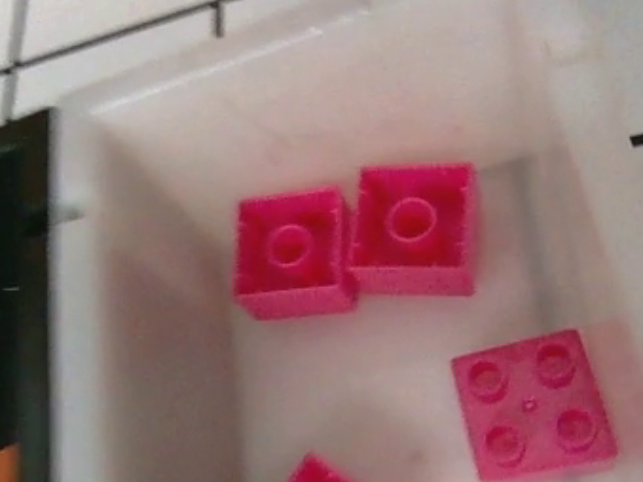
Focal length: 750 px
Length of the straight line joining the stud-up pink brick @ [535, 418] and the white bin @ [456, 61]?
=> roughly 8.6 cm
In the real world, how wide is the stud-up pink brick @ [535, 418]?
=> roughly 3.1 cm
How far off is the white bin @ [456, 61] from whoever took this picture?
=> roughly 17.7 cm
